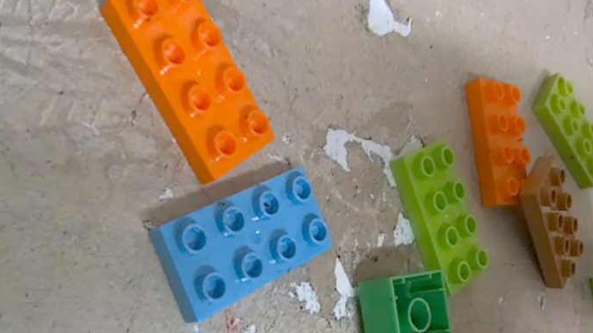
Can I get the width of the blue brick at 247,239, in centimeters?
~3.0cm
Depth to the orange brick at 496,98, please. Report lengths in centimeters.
~30.4cm
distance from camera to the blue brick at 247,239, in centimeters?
~20.1cm
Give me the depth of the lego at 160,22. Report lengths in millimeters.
~193mm
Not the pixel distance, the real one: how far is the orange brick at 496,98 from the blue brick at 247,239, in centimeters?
~17.0cm
